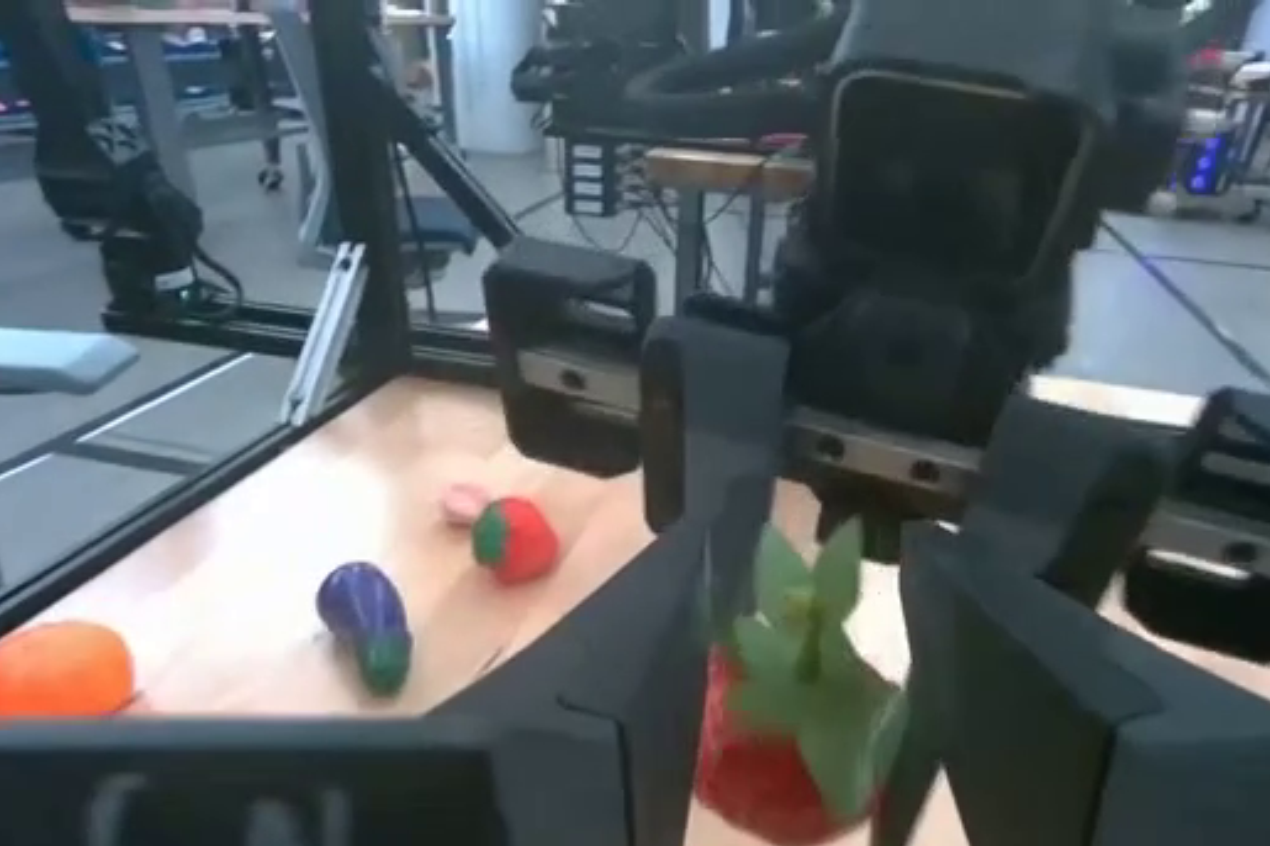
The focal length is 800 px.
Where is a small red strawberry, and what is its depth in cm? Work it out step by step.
Position in the image: (511, 533)
Opposite edges: (483, 510), (546, 573)
Size in pixels = √((546 − 483)² + (573 − 510)²) = 89 px
True size ≈ 4.8 cm
Distance from the camera = focal length × true size / size in pixels = 800 × 4.8 / 89 = 43.1 cm
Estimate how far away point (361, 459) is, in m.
0.548
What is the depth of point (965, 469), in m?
0.160
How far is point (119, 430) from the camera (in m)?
2.160
